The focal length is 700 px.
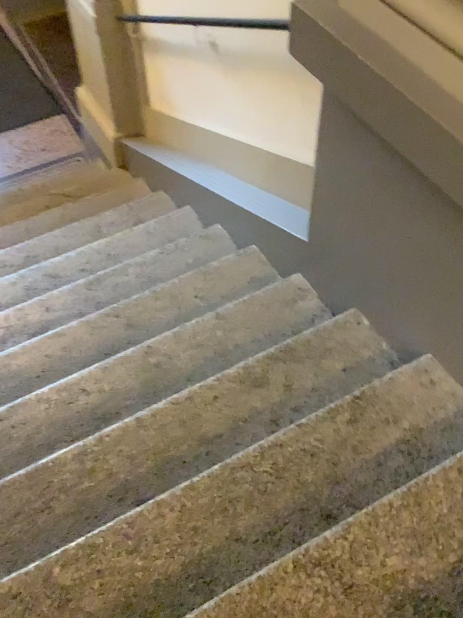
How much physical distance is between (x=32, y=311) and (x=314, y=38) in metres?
1.73

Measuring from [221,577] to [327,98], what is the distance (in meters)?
1.30

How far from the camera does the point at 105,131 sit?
440cm

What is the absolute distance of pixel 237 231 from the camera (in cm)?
299

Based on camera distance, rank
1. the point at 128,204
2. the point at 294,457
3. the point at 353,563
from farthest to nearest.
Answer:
1. the point at 128,204
2. the point at 294,457
3. the point at 353,563

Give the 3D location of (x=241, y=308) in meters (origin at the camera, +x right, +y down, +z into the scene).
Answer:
(0.04, 0.00, 2.62)

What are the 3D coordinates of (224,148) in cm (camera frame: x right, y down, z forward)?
(-3, -74, 322)

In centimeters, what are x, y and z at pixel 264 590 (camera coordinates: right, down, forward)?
(7, 58, 150)

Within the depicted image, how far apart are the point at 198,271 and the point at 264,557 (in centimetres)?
152

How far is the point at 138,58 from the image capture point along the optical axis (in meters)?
3.79

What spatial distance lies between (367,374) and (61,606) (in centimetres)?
108

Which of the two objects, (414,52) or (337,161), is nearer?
(414,52)

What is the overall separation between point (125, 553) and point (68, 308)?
1419 millimetres

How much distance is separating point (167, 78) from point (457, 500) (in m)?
2.64

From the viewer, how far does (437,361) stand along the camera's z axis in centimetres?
205

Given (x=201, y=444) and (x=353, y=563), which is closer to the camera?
(x=353, y=563)

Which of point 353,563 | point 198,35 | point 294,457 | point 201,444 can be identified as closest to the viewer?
point 353,563

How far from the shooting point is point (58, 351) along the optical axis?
2.64 meters

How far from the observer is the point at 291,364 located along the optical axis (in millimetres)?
2217

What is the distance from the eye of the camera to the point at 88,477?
2.00 m

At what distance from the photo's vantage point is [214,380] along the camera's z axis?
87.4 inches

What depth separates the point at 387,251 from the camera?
2.04 metres

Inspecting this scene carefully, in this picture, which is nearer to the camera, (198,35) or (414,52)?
(414,52)
